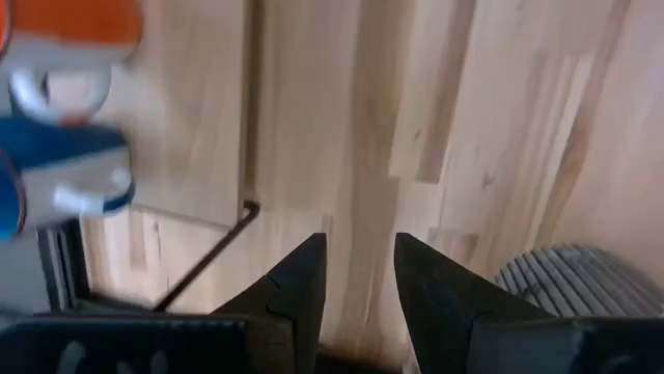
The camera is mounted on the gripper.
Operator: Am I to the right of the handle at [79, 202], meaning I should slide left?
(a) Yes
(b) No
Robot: (a)
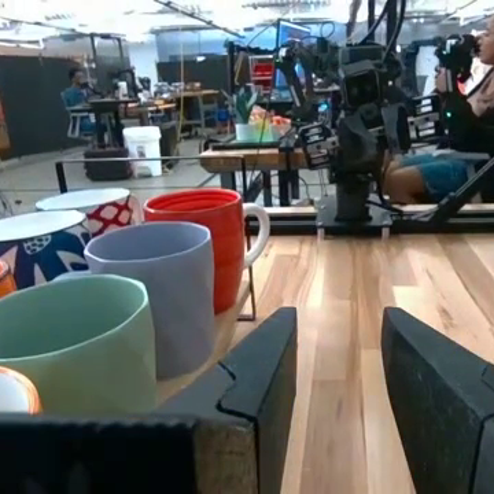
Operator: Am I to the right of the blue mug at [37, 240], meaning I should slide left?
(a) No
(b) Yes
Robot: (b)
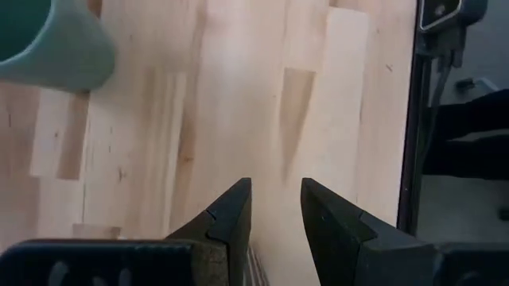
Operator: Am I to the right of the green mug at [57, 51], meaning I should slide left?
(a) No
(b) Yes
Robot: (b)
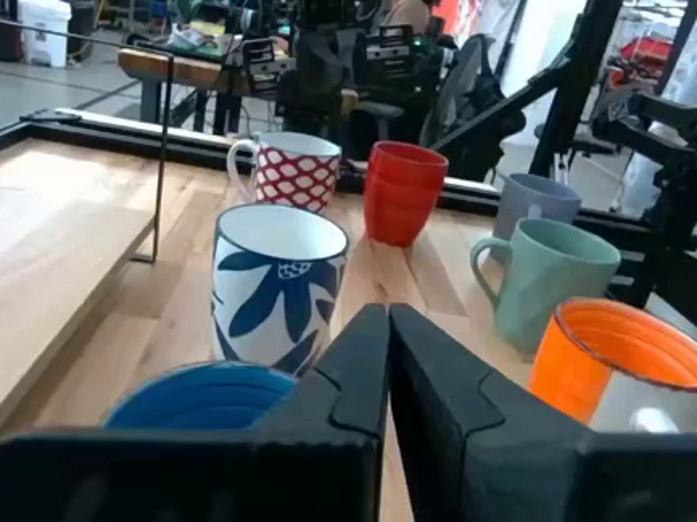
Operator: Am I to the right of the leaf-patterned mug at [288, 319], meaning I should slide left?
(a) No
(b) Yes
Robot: (b)
